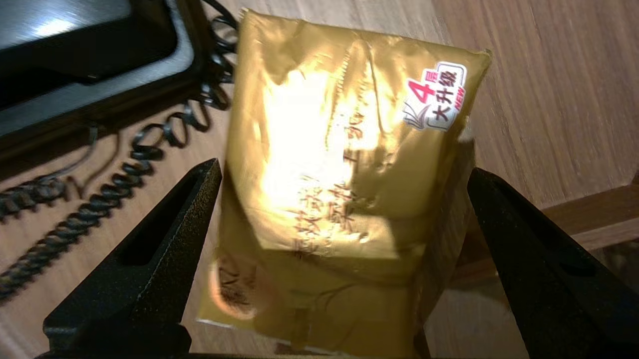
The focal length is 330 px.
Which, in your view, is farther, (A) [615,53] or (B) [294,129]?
(A) [615,53]

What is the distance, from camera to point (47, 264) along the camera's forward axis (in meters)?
0.23

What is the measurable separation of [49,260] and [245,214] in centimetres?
19.8

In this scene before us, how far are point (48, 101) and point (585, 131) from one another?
0.34 metres

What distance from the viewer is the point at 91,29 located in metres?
0.14

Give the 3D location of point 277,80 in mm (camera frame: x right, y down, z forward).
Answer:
(-16, -39, 122)

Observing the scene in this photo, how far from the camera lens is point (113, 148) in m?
0.21

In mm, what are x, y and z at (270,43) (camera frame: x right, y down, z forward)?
(-18, -52, 121)

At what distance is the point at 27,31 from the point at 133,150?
3.18 inches

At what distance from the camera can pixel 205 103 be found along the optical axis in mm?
199

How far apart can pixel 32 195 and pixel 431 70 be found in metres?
0.26

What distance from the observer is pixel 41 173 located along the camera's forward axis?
216 mm

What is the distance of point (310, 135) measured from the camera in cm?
12.3

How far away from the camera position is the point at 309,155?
4.89 inches

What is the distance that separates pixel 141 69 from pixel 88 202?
4.33 inches

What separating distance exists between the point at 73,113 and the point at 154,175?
0.182 ft

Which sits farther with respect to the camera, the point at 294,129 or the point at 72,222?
the point at 72,222

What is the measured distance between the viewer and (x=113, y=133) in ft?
0.68

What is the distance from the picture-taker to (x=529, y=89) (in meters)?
0.23

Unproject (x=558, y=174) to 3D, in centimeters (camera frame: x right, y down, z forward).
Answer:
(17.6, -0.7, 23.8)

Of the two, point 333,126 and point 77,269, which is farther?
point 77,269
